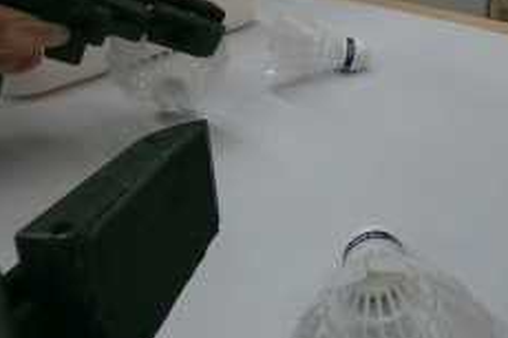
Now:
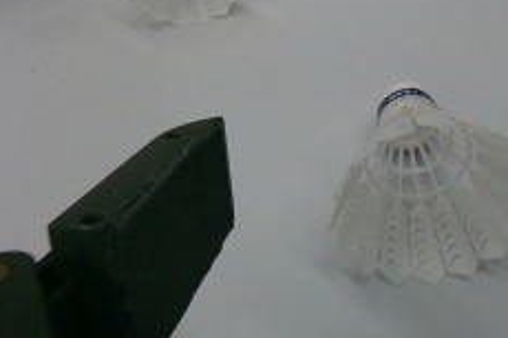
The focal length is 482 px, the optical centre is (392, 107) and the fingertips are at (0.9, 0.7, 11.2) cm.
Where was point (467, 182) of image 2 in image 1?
[434, 332]
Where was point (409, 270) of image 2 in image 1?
out of view
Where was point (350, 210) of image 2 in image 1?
out of view
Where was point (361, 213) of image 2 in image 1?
out of view
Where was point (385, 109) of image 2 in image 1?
[350, 252]
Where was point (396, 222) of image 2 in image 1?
out of view
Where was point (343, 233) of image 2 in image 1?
out of view
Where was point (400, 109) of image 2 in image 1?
[363, 253]
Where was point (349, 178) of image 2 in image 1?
[305, 330]
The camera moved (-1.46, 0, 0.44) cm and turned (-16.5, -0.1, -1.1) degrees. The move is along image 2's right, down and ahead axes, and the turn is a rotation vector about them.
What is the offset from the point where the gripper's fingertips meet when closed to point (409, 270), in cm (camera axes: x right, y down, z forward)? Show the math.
Same point in image 1: out of view, so can't triangulate
Depth: about 16.6 cm
Right of the camera = (x - centre x) * depth / focal length = (409 - 392) * 16.6 / 482 = 0.6 cm
Down from the camera = (y - centre y) * depth / focal length = (270 - 107) * 16.6 / 482 = 5.6 cm
Offset = (right, down, depth) - fingertips = (0.6, 5.6, 16.6) - (0.9, 0.7, 11.2) = (-0.3, 4.9, 5.4) cm
If I closed now, would that point be between the fingertips? no
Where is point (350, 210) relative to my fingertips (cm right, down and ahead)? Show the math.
Same point in image 1: out of view, so can't triangulate
Depth: about 16.0 cm
Right of the camera = (x - centre x) * depth / focal length = (350 - 392) * 16.0 / 482 = -1.4 cm
Down from the camera = (y - centre y) * depth / focal length = (210 - 107) * 16.0 / 482 = 3.4 cm
Offset = (right, down, depth) - fingertips = (-1.4, 3.4, 16.0) - (0.9, 0.7, 11.2) = (-2.3, 2.7, 4.8) cm
If I closed now, would that point be between the fingertips? no
